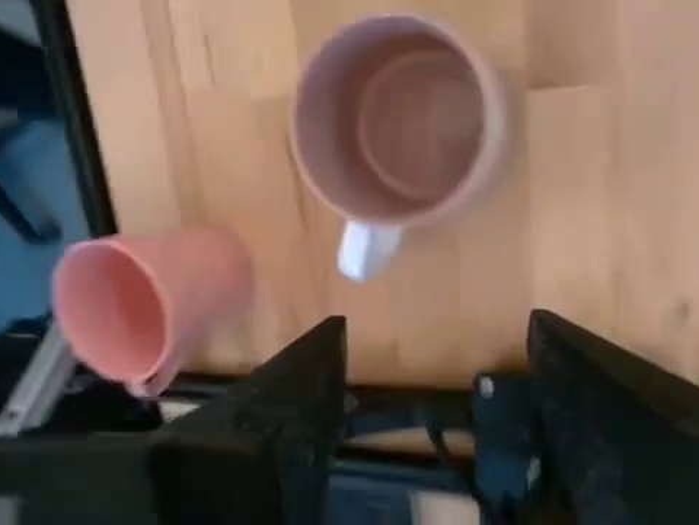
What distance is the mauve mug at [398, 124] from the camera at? 28.3 cm.
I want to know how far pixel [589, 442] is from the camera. 7.7 cm.
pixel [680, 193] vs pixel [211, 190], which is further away Pixel [211, 190].
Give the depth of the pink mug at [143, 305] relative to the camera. 31.1 cm.
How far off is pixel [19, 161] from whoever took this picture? 41.5 cm.
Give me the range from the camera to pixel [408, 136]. 28.3 cm.
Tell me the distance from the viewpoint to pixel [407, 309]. 30.9 cm.
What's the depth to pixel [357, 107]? 28.3 cm.
